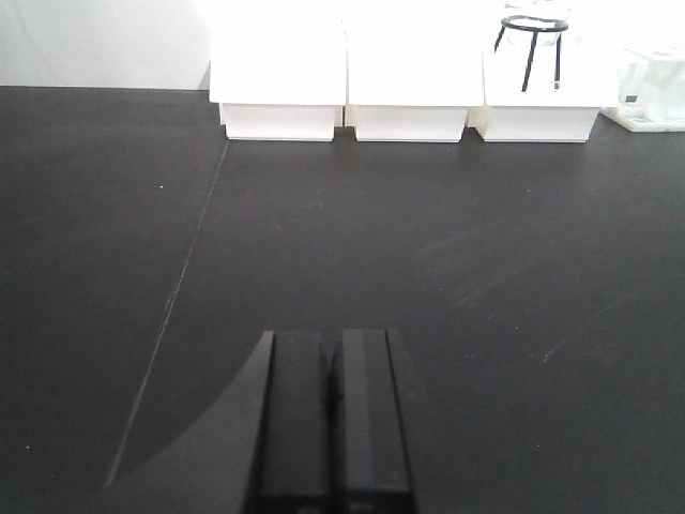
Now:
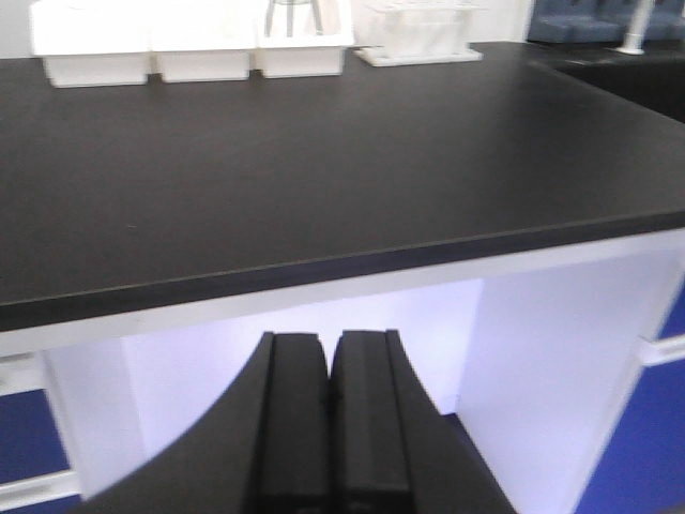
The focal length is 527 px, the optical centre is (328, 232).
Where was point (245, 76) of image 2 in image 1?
[460, 137]
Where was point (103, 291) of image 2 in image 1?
out of view
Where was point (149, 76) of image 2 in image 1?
[337, 130]
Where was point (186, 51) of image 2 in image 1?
[391, 105]
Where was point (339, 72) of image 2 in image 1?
[585, 138]
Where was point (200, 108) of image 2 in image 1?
[409, 191]
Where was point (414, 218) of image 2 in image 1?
out of view
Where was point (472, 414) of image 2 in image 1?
out of view
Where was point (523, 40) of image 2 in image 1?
out of view
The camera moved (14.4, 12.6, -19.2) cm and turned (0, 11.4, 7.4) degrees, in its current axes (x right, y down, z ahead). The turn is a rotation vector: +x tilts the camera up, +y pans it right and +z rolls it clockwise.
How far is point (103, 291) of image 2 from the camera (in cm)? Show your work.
Match in image 1: out of view, so can't triangulate
Depth by eye ≈ 37.8 cm
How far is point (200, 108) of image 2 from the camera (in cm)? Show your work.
Match in image 1: (409, 191)
Lens distortion: small
Without the rotation = (409, 191) rotated by (0, -11.4, -7.4) degrees = (298, 188)
Shift in x = 298 - 200 = 98 px
Pixels from centre = 298 - 328 = -30 px
Depth = (focal length × move right - pixels from centre × move ahead) / shift = (527 × 14.4 - (-30) × (-19.2)) / 98 = (7588.8 - 576) / 98 = 7012.8 / 98 = 71.6 cm
